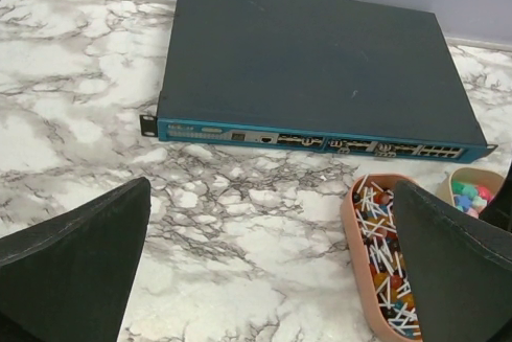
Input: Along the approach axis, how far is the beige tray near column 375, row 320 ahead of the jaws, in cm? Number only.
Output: 4.2
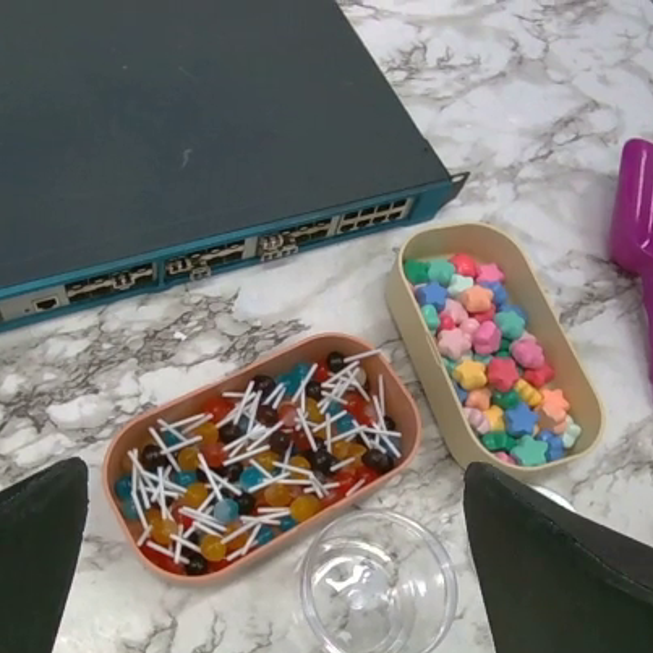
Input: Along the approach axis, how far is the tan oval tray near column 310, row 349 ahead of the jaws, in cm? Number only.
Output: 20.6
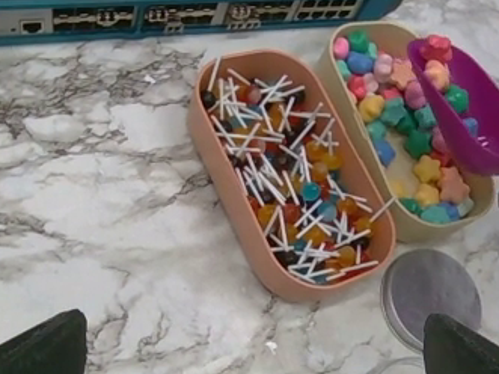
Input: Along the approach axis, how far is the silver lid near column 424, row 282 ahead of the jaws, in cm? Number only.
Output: 19.5
